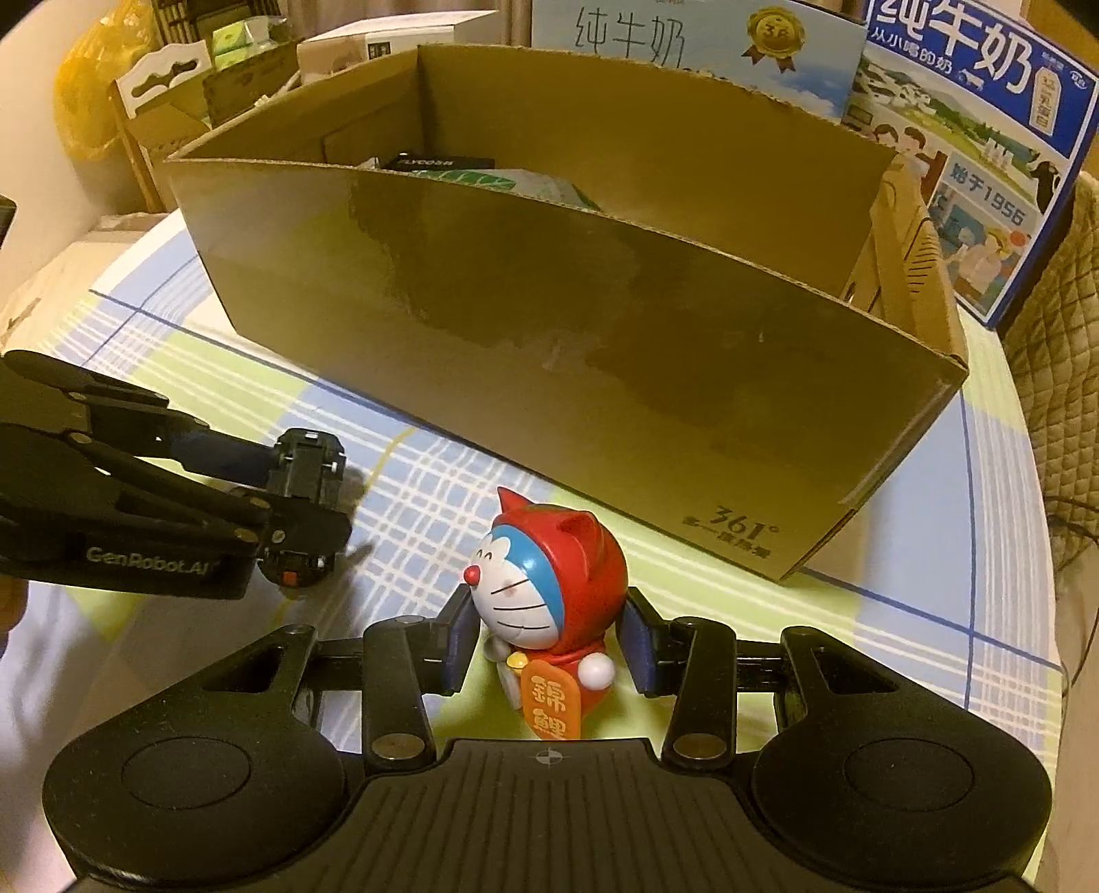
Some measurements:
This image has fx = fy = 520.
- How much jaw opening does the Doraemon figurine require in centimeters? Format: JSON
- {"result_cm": 3.3}
